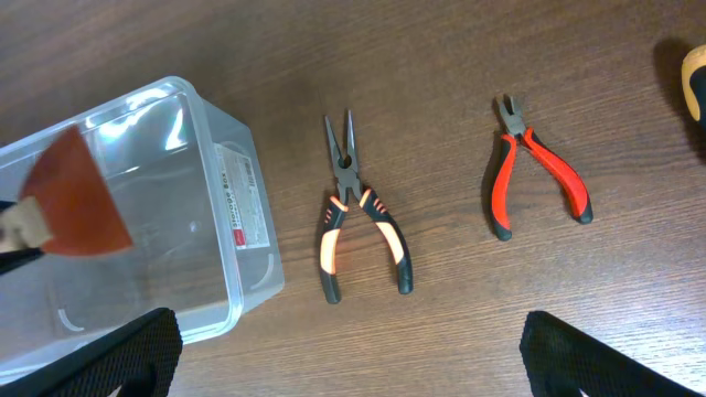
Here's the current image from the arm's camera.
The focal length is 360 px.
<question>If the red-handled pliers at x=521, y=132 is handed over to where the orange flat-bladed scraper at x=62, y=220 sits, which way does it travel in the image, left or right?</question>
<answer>left</answer>
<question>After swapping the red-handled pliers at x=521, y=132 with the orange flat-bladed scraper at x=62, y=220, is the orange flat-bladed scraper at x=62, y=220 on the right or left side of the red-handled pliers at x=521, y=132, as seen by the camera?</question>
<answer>right</answer>
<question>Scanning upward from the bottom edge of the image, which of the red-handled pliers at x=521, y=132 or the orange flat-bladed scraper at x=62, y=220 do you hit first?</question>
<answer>the orange flat-bladed scraper</answer>
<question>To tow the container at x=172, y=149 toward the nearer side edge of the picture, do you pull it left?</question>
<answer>yes</answer>
